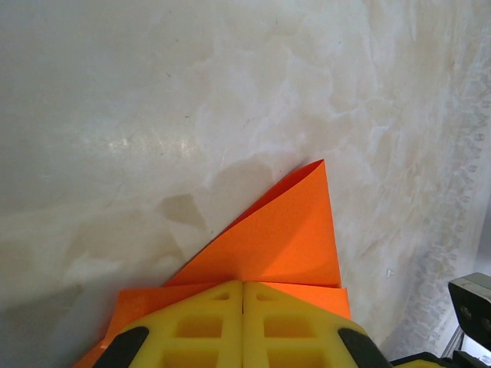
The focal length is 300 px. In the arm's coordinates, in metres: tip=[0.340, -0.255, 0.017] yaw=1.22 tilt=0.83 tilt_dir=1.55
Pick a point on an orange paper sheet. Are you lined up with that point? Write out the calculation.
Orange paper sheet: at (280, 244)
Going straight down, the gripper lands at: (236, 293)
Offset right in the image ~ 0.015 m
Offset up in the image ~ 0.014 m
Image right, in the arm's axes = (cos(yaw), sin(yaw)) = (cos(1.22), sin(1.22)) = (0.344, 0.939)
Image up, in the arm's axes = (-sin(yaw), cos(yaw)) = (-0.939, 0.344)
Move = offset right * image right + offset up * image up = 0.015 * (0.344, 0.939) + 0.014 * (-0.939, 0.344) = (-0.008, 0.019) m
Target = tip + move = (0.340, -0.255) + (-0.008, 0.019) = (0.332, -0.236) m
Length of the move = sqrt((-0.008)**2 + 0.019**2) = 0.021 m
Lined up (within 0.02 m)? 0.021 >= 0.02, so no
